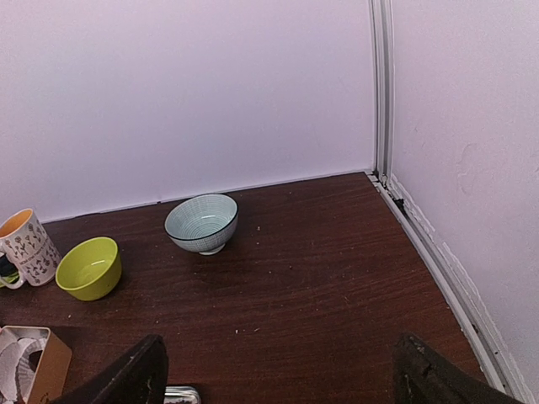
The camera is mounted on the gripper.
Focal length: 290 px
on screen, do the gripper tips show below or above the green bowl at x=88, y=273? below
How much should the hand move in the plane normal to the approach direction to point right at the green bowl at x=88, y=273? 30.5 centimetres left; 17.8 centimetres down
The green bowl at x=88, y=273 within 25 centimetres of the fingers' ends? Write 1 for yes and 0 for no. 0
